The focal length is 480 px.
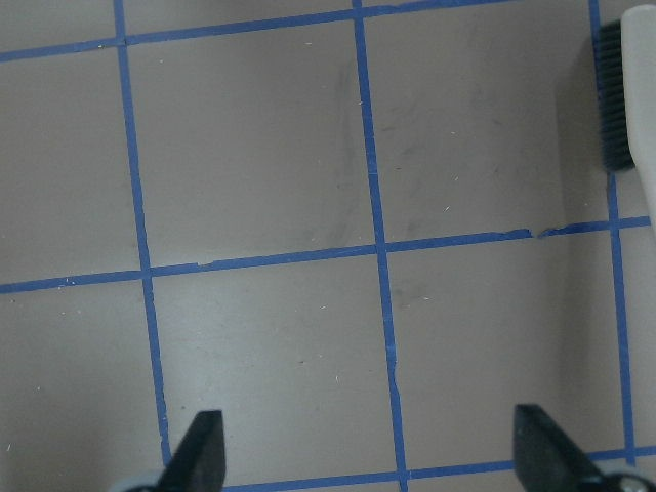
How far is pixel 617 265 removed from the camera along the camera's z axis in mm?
482

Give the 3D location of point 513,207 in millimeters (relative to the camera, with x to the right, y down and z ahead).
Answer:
(186, -41, 482)

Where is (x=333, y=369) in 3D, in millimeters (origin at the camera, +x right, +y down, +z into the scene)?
(4, 126, 492)

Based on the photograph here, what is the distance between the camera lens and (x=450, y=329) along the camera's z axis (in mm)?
488

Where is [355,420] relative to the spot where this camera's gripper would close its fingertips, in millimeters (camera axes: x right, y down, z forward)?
(15, 122, 333)

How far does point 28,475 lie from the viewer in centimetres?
50.3

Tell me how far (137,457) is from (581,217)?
0.522 meters

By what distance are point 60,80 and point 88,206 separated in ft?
0.432

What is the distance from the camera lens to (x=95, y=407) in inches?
19.63

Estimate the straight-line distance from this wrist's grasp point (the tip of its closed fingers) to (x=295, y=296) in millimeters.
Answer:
333

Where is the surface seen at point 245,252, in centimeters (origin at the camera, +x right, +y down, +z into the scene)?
(-8.6, 0.5, 48.9)

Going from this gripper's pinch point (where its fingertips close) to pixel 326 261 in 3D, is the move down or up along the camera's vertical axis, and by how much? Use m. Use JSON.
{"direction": "up", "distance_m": 0.043}

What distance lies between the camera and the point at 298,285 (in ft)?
1.606

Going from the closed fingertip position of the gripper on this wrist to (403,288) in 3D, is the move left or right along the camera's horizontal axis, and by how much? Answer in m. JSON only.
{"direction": "right", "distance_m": 0.064}

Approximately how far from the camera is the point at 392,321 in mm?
489

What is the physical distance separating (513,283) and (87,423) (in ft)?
1.531

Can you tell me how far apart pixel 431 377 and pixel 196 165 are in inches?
12.79

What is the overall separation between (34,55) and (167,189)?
7.57 inches

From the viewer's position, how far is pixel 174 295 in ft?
1.615

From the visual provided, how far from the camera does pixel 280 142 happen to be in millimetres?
483

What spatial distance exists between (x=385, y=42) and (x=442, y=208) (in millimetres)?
176

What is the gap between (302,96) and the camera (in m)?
0.481
